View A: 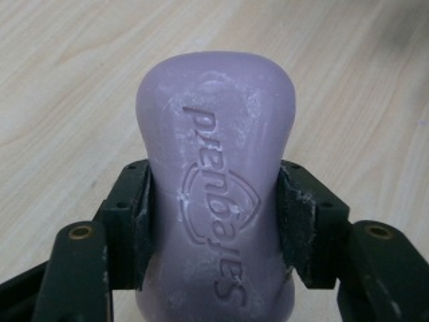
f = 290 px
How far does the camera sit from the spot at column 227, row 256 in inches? The camera depth at the spot at column 227, row 256 is 3.1in.
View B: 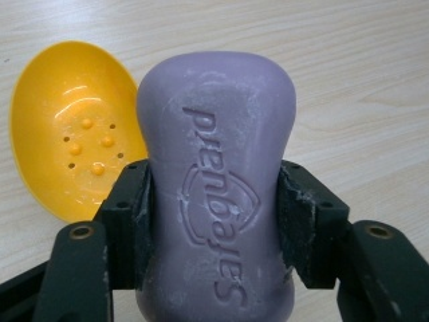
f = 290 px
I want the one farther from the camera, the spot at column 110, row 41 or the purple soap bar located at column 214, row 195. From the camera's viewpoint, the farther of the spot at column 110, row 41 and the purple soap bar located at column 214, row 195 is the spot at column 110, row 41.
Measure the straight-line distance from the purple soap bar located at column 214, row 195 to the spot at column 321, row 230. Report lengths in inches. From the purple soap bar located at column 214, row 195 to the spot at column 321, row 230 it is 1.1in.
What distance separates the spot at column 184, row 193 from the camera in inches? The camera is separated from the spot at column 184, row 193 by 3.1in.
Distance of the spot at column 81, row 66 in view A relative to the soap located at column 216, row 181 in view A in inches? The distance of the soap located at column 216, row 181 in view A from the spot at column 81, row 66 in view A is about 5.8in.
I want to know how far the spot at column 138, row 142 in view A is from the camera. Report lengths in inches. From the lens, the spot at column 138, row 142 in view A is about 6.6in away.
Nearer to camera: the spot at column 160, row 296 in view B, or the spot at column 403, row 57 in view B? Of the spot at column 160, row 296 in view B and the spot at column 403, row 57 in view B, the shallower in depth is the spot at column 160, row 296 in view B.
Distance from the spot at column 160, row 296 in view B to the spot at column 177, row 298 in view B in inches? Straight-line distance, the spot at column 177, row 298 in view B to the spot at column 160, row 296 in view B: 0.2in.
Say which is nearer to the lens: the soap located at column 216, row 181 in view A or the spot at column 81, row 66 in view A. Looking at the soap located at column 216, row 181 in view A and the spot at column 81, row 66 in view A, the camera sits closer to the soap located at column 216, row 181 in view A.
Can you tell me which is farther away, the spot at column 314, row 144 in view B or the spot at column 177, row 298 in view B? Given the spot at column 314, row 144 in view B and the spot at column 177, row 298 in view B, the farther one from the lens is the spot at column 314, row 144 in view B.
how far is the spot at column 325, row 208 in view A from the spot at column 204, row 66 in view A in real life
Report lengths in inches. Straight-line distance, the spot at column 204, row 66 in view A to the spot at column 325, row 208 in view A: 1.8in.
